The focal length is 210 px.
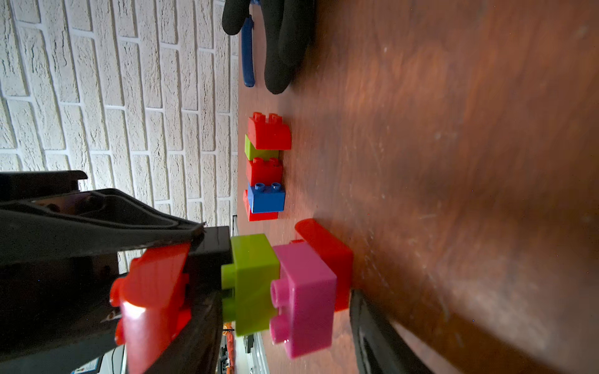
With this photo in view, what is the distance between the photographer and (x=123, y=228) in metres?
0.115

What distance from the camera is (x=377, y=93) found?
0.082 m

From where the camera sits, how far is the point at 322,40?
0.415 feet

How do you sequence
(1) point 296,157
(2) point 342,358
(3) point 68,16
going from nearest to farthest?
(2) point 342,358
(1) point 296,157
(3) point 68,16

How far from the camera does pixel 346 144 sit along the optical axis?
10.3 cm

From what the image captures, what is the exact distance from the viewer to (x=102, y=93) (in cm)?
53.2

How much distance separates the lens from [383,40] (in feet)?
0.261

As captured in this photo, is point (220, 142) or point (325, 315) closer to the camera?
point (325, 315)

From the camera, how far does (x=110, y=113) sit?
0.548m

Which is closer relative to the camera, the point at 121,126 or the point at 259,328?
the point at 259,328

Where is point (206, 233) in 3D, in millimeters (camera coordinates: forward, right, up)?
(131, -51, -29)

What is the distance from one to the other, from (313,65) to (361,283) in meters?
0.123

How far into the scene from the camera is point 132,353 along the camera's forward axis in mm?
82

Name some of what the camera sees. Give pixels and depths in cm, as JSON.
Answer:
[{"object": "pink brick", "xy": [304, 298], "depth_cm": 8.0}]

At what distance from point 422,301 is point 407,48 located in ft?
0.255

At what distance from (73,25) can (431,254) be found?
0.767 m

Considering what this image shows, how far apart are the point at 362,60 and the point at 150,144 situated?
2.165 feet

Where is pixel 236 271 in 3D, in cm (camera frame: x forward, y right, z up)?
(8.8, -2.2, -3.5)
